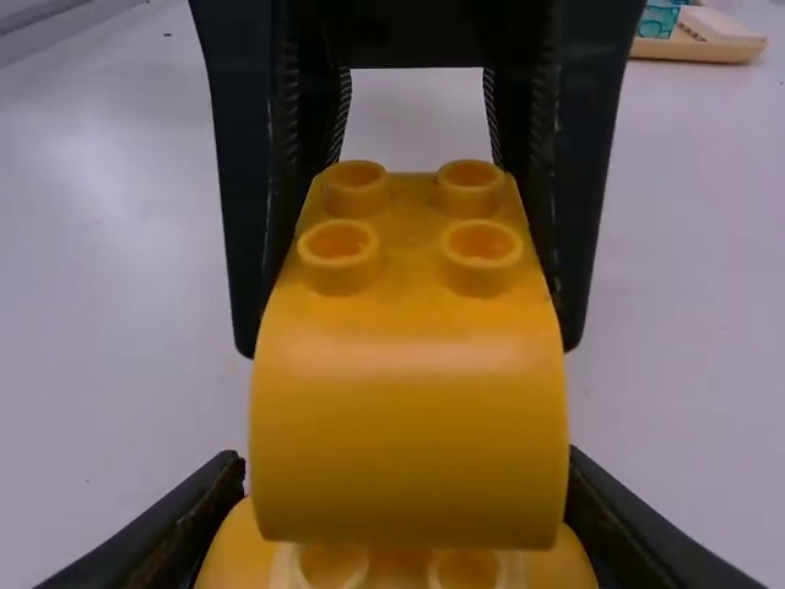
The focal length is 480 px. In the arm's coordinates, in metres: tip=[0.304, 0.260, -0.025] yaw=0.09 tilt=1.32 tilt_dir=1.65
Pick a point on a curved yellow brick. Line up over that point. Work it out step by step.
Curved yellow brick: pixel (405, 419)
Where the gripper would land: (397, 476)
Gap right in the picture ≈ -0.002 m
Gap up in the picture ≈ -0.020 m (measured in the arm's xy plane; from this camera angle, the point appears above the landing spot)
Picture right, in the arm's axes = (cos(yaw), sin(yaw)) = (cos(0.09), sin(0.09)) = (0.996, 0.090)
Picture up, in the arm's axes = (-sin(yaw), cos(yaw)) = (-0.090, 0.996)
Move = gap right × picture right + gap up × picture up = -0.002 × (0.996, 0.090) + (-0.020) × (-0.090, 0.996) = (0.000, -0.020) m
Target = tip + move = (0.304, 0.260) + (0.000, -0.020) = (0.304, 0.240) m
Length of the move = √(0.000² + (-0.020)²) = 0.02000 m
Lined up before moving (within 0.02 m)? 0.02000 ≥ 0.02, so no
